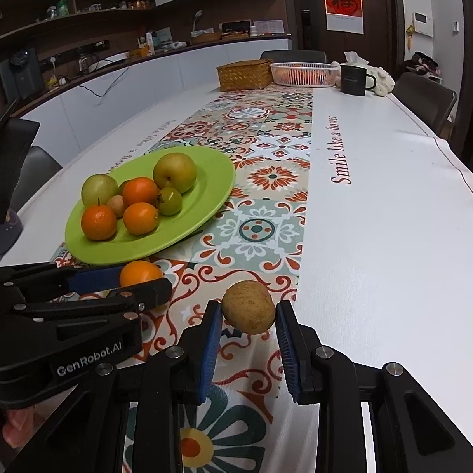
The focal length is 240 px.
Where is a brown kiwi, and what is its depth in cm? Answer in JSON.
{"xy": [248, 306], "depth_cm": 10.4}
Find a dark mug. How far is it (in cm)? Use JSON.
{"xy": [353, 81], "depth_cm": 55.7}
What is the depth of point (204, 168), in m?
0.28
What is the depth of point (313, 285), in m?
0.17
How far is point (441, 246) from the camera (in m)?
0.18
